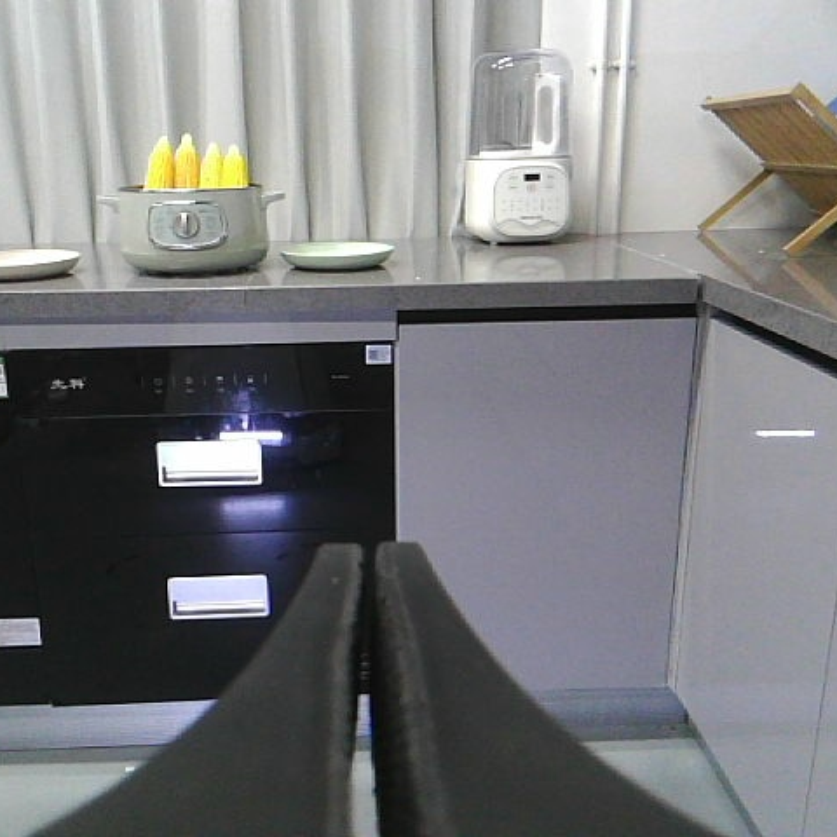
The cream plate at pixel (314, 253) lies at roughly 145 centimeters from the camera.
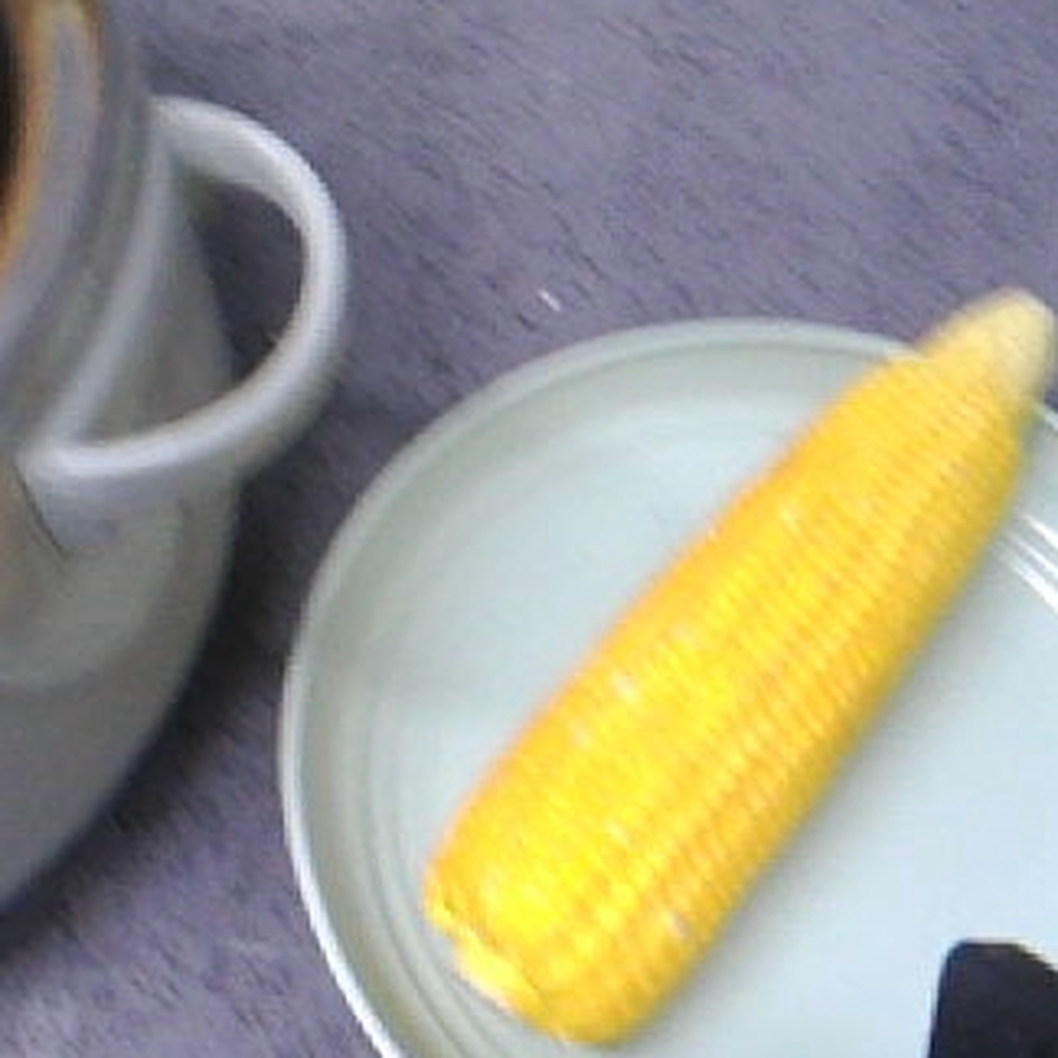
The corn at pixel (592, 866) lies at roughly 28 centimeters from the camera.
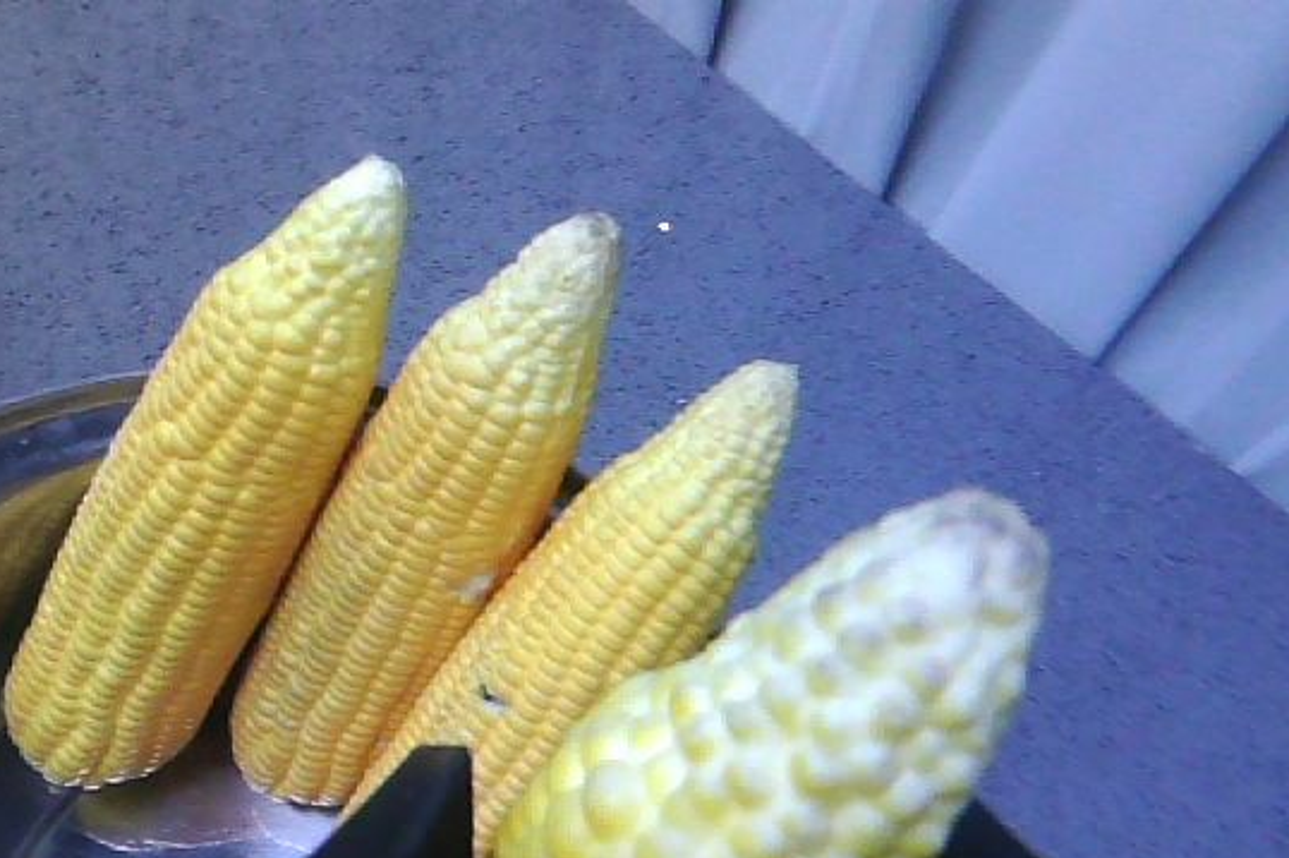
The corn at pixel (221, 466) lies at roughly 25 centimeters from the camera.
